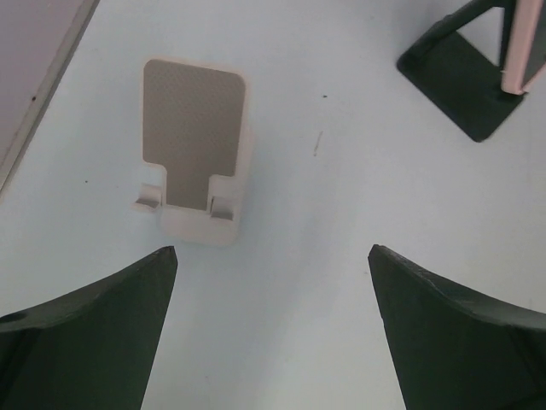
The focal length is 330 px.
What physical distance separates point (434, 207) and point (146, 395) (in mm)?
297

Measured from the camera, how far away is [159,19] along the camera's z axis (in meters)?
0.321

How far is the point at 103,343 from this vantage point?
0.091 metres

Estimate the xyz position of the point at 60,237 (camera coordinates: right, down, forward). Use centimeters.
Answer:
(-18.6, 2.6, 28.5)

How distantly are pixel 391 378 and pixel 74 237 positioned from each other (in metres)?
0.298

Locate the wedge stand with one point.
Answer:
[465,85]

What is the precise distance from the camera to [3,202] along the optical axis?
0.943 feet

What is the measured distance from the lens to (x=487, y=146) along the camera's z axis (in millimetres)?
318

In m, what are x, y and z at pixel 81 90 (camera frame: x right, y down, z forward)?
(-0.180, -0.108, 0.306)

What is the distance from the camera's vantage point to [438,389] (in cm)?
8.5

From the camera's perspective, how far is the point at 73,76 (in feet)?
1.009

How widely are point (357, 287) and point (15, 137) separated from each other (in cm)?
34.2

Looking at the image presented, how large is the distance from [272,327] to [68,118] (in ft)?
0.860

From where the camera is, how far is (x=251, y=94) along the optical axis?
314 mm

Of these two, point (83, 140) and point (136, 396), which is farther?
point (83, 140)

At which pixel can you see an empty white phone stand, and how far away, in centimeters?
(194, 154), 20.9 centimeters

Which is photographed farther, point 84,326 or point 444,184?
point 444,184

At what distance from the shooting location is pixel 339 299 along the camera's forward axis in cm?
29.0

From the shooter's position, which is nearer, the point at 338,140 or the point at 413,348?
the point at 413,348
